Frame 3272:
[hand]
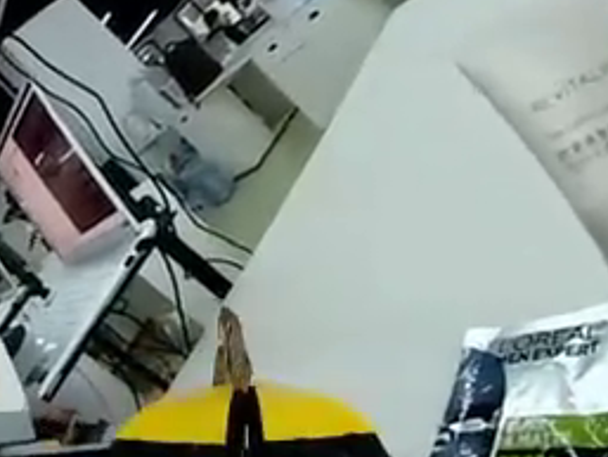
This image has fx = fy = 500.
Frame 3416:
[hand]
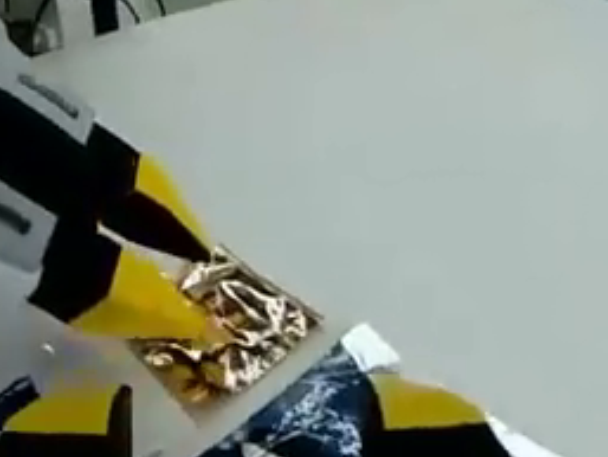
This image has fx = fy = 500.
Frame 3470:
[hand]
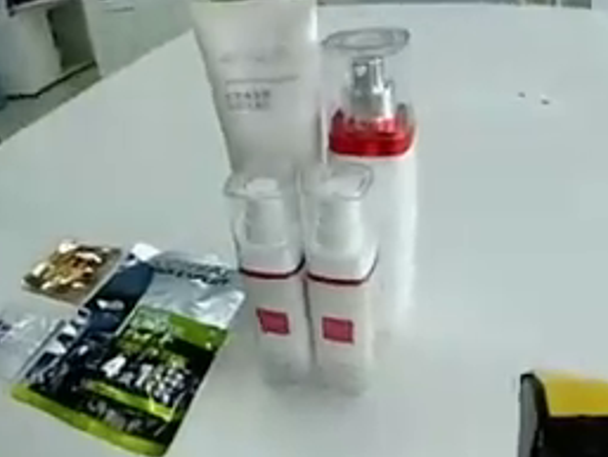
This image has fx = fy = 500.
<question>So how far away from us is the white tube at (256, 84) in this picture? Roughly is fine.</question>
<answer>9 in</answer>
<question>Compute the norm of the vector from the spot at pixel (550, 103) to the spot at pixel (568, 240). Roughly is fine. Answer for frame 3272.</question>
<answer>8 in</answer>
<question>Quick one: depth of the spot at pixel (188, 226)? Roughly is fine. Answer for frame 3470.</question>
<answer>16 in</answer>
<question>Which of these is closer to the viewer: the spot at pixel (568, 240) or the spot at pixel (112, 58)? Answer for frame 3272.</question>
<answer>the spot at pixel (568, 240)</answer>
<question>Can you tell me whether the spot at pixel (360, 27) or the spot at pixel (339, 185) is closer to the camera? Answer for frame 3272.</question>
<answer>the spot at pixel (339, 185)</answer>
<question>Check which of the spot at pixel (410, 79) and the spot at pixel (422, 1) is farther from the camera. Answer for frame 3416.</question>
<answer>the spot at pixel (422, 1)</answer>
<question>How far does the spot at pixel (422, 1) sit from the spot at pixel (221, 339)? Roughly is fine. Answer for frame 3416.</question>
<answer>21 in</answer>
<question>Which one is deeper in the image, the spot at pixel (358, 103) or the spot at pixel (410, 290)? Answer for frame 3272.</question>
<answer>the spot at pixel (358, 103)</answer>
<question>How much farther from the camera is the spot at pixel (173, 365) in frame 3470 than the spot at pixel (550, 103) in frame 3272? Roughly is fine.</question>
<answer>6 in</answer>
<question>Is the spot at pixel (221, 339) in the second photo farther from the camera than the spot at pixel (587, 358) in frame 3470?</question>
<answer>no</answer>
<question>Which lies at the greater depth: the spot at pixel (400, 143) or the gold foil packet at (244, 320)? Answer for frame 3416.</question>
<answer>the spot at pixel (400, 143)</answer>
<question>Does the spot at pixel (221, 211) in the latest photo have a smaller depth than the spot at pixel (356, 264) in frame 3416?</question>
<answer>no</answer>
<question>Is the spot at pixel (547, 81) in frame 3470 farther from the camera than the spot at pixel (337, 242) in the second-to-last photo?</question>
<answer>yes</answer>
